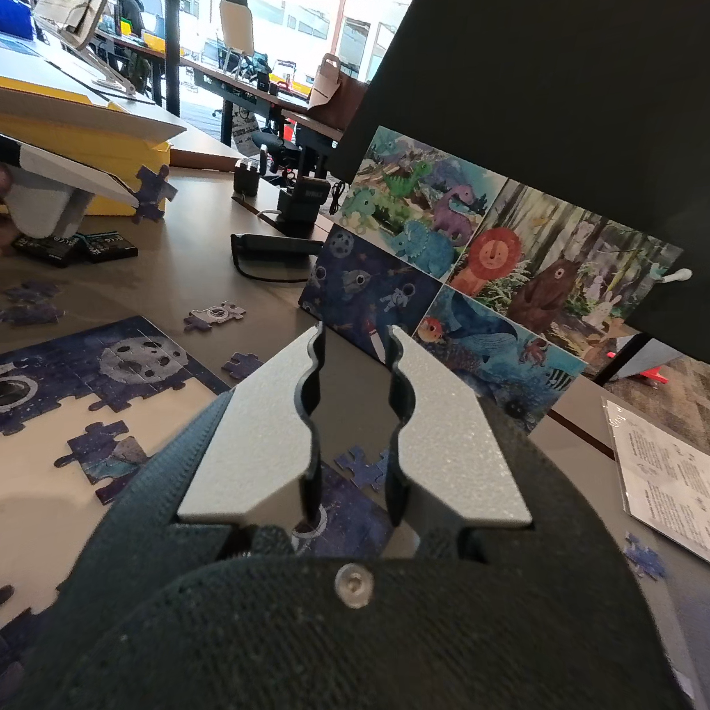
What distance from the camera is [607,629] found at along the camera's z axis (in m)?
0.048

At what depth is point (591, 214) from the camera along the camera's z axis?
28.2cm

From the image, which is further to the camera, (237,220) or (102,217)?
(237,220)

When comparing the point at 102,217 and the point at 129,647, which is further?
the point at 102,217

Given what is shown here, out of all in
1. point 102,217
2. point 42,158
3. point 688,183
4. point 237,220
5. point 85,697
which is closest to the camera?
point 85,697

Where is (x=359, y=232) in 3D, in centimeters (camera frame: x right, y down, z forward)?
(0.6, -13.9, 37.8)

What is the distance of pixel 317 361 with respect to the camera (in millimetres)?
122

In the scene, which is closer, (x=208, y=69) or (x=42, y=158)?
(x=42, y=158)

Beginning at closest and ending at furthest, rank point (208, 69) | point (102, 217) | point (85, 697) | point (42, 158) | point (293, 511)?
point (85, 697)
point (293, 511)
point (42, 158)
point (102, 217)
point (208, 69)

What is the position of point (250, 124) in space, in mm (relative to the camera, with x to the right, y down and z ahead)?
(-937, -2073, 3011)

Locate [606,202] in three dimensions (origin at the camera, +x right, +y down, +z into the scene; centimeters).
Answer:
(23.2, -14.0, 30.4)

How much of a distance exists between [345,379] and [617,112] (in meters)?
0.350

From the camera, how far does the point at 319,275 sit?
0.405 metres

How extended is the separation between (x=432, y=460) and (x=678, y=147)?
390 millimetres

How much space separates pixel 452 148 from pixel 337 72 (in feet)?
6.928

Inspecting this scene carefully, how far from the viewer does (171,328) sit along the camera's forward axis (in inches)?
12.75

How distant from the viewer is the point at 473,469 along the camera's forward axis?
72mm

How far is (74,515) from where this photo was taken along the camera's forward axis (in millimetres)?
184

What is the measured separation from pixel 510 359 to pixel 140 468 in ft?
1.044

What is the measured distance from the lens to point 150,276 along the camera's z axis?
379 millimetres

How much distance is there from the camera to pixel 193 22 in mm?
4535

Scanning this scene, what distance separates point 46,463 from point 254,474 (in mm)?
213

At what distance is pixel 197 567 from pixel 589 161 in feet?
1.353
